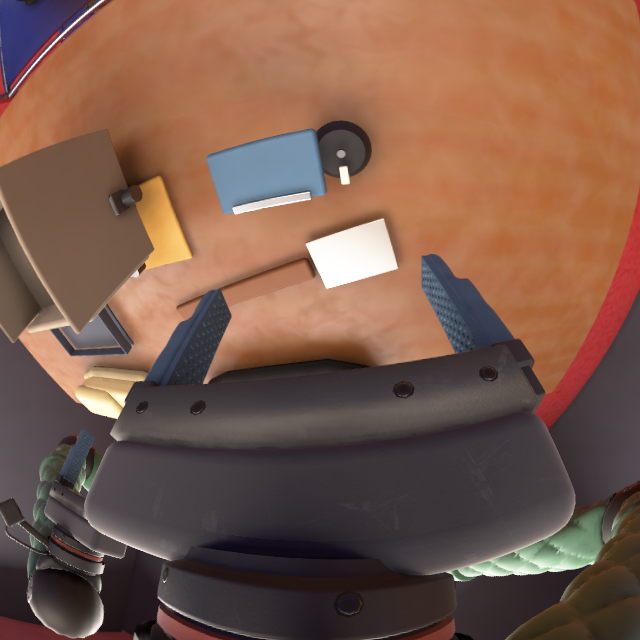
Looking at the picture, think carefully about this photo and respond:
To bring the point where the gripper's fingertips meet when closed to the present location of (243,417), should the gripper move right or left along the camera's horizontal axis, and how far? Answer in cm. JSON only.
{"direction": "left", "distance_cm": 1.8}

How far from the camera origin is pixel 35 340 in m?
0.45

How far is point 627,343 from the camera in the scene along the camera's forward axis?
3.873 feet

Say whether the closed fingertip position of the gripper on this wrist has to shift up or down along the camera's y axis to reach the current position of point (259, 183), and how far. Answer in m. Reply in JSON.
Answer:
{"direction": "up", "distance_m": 0.071}

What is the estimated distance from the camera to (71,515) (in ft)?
0.51

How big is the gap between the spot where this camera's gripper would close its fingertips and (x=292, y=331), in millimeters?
210

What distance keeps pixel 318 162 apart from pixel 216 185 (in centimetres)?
7.1

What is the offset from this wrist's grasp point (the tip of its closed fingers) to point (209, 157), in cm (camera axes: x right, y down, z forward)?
(-7.3, -8.9, 0.3)

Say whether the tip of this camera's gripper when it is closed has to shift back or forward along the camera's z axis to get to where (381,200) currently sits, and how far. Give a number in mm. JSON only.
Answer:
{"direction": "forward", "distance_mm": 88}

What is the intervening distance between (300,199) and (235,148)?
2.18 inches

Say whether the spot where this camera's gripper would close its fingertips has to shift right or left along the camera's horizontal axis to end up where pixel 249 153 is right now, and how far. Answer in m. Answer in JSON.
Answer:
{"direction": "left", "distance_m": 0.045}

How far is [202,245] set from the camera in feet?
0.92

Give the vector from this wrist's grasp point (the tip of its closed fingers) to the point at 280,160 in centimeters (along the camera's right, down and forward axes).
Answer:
(-2.5, -8.2, 0.5)

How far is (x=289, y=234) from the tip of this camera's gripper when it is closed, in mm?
138

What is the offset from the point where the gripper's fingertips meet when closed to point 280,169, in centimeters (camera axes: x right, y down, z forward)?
(-2.5, -7.7, 0.9)

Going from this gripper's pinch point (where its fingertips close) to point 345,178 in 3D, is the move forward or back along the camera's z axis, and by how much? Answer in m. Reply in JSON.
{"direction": "forward", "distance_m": 0.038}

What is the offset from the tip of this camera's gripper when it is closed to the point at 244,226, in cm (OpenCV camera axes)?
(-7.6, -7.5, 11.3)

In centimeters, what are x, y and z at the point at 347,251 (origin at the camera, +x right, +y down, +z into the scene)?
(2.7, -6.7, 26.9)

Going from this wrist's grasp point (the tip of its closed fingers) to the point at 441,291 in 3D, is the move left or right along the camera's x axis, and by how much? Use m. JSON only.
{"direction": "right", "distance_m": 0.052}

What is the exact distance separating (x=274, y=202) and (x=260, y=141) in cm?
4.2
